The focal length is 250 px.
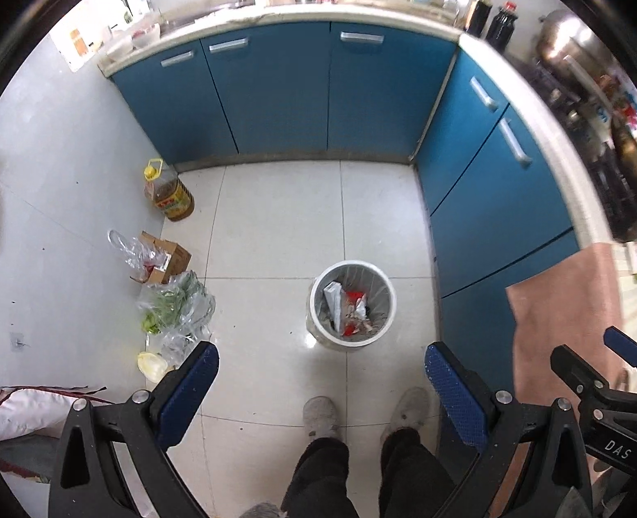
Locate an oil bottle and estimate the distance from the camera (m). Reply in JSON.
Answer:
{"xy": [169, 192], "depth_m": 0.933}

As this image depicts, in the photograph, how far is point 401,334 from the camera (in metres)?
0.917

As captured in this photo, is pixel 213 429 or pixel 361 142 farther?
pixel 361 142

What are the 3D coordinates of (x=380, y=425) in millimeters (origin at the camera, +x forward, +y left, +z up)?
(797, -238, -641)

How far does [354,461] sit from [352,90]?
140.4 cm

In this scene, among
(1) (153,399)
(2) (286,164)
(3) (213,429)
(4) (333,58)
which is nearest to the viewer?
(1) (153,399)

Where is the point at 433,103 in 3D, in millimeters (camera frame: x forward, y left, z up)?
(769, -443, 610)

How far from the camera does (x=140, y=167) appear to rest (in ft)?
2.852

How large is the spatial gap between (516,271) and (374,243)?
2.115 feet

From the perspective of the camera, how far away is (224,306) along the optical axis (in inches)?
37.91

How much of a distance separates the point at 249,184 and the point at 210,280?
490 mm

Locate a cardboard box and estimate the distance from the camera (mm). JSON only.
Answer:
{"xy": [164, 258], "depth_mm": 875}

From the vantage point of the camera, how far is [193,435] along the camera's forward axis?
766 mm

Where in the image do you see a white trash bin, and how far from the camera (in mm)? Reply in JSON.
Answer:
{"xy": [352, 305], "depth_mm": 849}

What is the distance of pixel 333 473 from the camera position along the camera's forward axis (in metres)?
0.457

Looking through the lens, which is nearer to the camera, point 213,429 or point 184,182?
point 213,429

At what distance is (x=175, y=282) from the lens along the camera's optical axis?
88.3 centimetres

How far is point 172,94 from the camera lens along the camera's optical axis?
69.7 centimetres

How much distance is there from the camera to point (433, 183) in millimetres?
918

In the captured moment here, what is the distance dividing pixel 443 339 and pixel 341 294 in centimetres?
44.0
